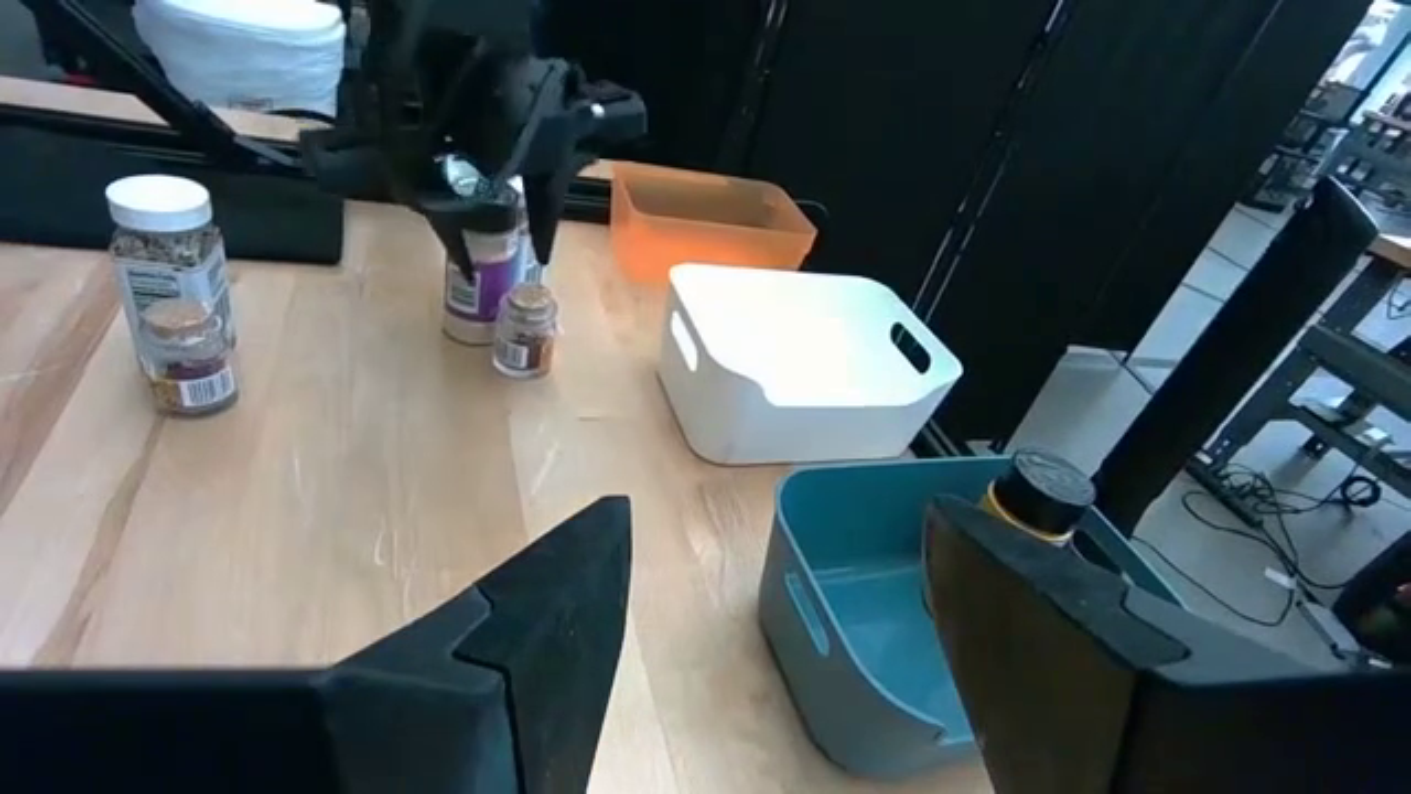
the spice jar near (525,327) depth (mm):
484
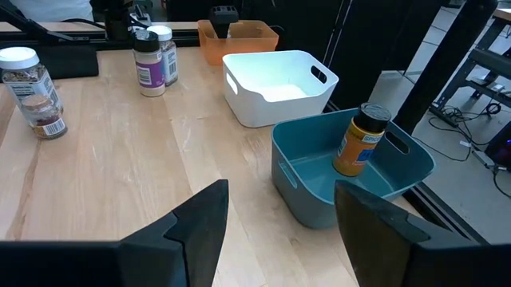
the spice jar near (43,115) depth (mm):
348
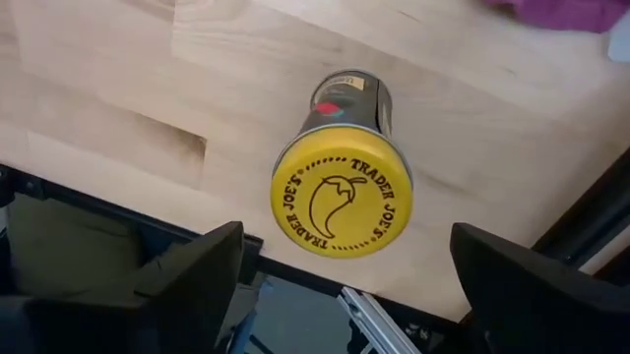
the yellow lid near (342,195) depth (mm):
107
